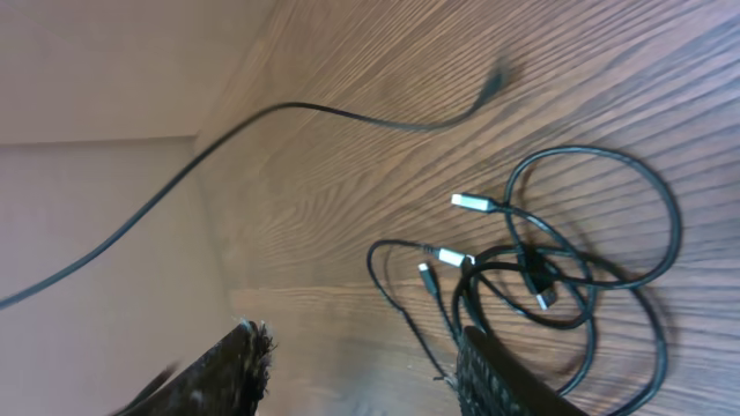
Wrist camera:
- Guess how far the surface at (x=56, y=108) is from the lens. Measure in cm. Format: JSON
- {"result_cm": 62.0}
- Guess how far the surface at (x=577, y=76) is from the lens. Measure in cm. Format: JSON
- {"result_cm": 22.3}
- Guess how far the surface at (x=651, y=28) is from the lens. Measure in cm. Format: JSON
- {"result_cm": 19.2}
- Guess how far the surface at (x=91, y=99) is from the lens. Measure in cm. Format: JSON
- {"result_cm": 62.2}
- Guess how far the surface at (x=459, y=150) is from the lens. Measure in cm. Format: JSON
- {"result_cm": 30.1}
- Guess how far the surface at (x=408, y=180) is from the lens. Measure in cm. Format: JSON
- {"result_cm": 35.3}
